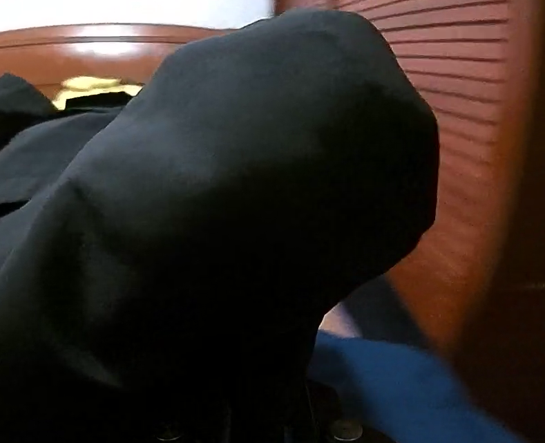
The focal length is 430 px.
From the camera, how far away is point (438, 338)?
538 millimetres

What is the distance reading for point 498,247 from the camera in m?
0.425

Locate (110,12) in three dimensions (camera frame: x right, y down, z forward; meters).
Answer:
(-0.788, -1.050, 1.822)

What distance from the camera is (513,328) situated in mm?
460

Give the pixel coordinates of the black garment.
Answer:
(160, 227)

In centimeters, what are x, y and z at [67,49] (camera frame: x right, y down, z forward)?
(-98.3, -84.7, 177.4)

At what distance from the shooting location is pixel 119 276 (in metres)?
0.071

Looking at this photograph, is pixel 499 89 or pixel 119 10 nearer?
pixel 499 89

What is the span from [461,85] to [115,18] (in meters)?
1.871

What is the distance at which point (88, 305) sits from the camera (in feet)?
0.235

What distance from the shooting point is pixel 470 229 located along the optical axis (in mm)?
491

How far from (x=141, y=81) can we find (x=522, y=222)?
5.966 feet

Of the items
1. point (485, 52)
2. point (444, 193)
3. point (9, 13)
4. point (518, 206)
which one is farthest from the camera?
point (9, 13)

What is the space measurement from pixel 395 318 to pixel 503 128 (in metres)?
0.271

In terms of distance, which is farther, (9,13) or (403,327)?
(9,13)

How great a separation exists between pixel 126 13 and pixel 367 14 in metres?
1.523

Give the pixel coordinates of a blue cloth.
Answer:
(423,400)

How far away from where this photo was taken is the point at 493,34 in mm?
431

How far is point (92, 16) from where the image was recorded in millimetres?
1806
